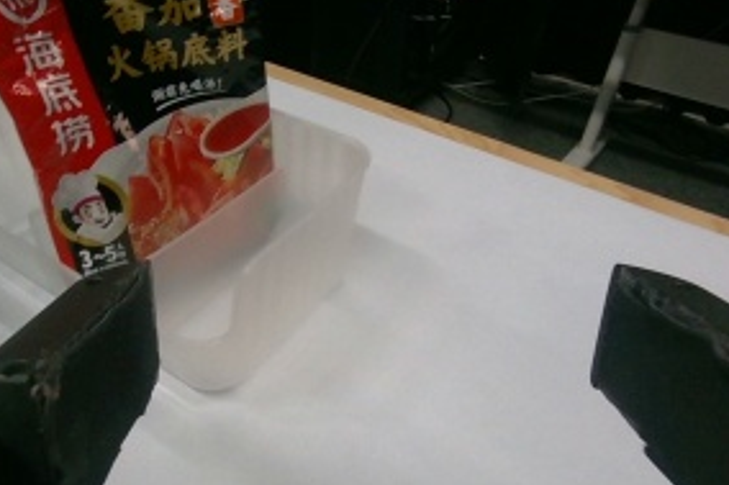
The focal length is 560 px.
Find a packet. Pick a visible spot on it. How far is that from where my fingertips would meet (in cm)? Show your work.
Where the fingertips would meet: pixel (363, 311), depth ≈ 11.2 cm
Packet: pixel (119, 44), depth ≈ 27.0 cm
Ahead = object depth - fingertip depth = 27.0 - 11.2 = 15.8 cm
Right of the fingertips ≈ -10.6 cm
Down from the fingertips ≈ -11.8 cm
Total distance = sqrt(ahead^2 + right^2 + down^2) = sqrt(15.8^2 + (-10.6)^2 + (-11.8)^2) = 22.4 cm
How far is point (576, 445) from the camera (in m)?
0.280
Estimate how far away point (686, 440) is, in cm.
7.4
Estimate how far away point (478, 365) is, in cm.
31.5
